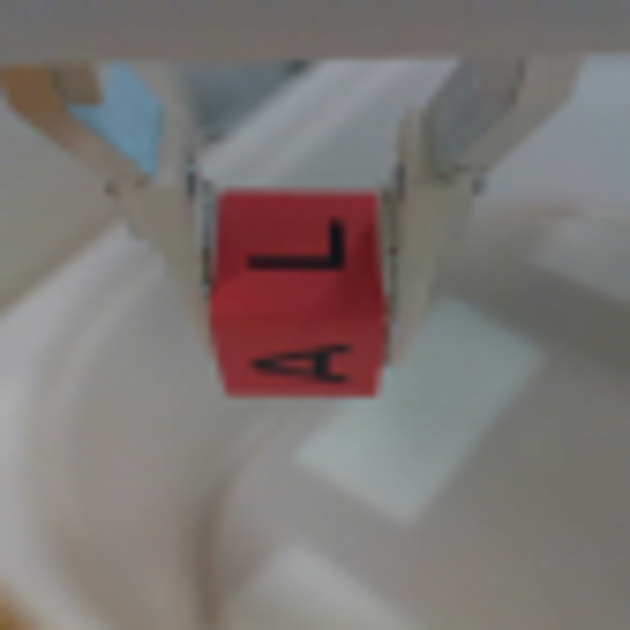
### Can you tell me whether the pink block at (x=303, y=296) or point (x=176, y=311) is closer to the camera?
The pink block at (x=303, y=296) is closer.

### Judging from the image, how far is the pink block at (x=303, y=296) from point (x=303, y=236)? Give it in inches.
Close to 0.6 inches.

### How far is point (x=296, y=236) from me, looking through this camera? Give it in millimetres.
The depth is 177 millimetres.

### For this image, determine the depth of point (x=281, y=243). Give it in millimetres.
Around 176 millimetres.

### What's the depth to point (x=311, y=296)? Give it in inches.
Approximately 6.7 inches.

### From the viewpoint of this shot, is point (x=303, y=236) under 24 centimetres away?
Yes.

